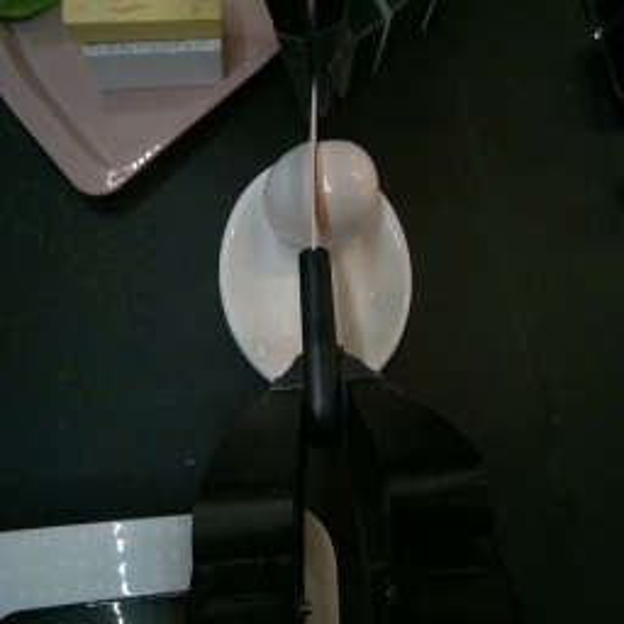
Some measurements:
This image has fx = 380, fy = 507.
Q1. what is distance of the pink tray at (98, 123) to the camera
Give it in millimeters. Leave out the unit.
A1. 209

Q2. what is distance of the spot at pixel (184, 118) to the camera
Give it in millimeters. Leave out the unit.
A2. 207

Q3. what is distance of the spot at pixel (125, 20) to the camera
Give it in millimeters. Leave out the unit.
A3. 185

